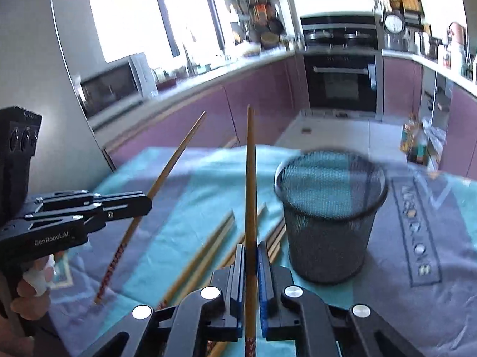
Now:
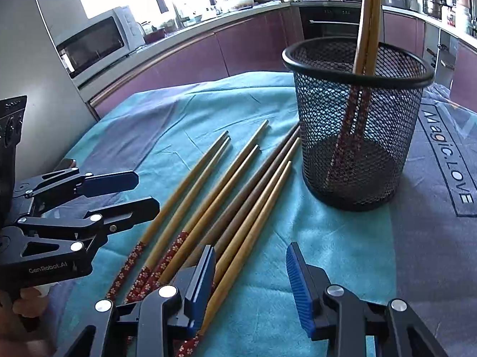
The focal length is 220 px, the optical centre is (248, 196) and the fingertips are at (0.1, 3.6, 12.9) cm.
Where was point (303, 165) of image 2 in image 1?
[289, 249]
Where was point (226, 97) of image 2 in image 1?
[232, 175]
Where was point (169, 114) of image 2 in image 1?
[183, 185]
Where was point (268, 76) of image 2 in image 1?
[269, 154]
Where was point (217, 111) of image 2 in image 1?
[225, 188]
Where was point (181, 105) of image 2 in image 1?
[194, 178]
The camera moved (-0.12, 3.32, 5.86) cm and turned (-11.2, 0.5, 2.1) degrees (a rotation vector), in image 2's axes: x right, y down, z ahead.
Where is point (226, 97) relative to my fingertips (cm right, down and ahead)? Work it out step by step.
Same point in image 1: (232, 175)
Lens distortion: too large to triangulate
Depth by eye: about 26.9 cm
Right of the camera: about -2.9 cm
Down from the camera: about -13.1 cm
Offset = (right, down, depth) - fingertips = (-2.9, -13.1, 26.9) - (0.1, 3.6, 12.9) = (-3.0, -16.7, 14.0) cm
Would the fingertips close on that exact spot? no
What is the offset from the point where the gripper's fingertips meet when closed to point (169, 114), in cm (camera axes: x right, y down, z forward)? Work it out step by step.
Same point in image 1: (183, 185)
Lens distortion: too large to triangulate
Depth by eye: about 28.4 cm
Right of the camera: about -11.3 cm
Down from the camera: about -11.8 cm
Offset = (right, down, depth) - fingertips = (-11.3, -11.8, 28.4) - (0.1, 3.6, 12.9) = (-11.4, -15.4, 15.5) cm
Would the fingertips close on that exact spot? no
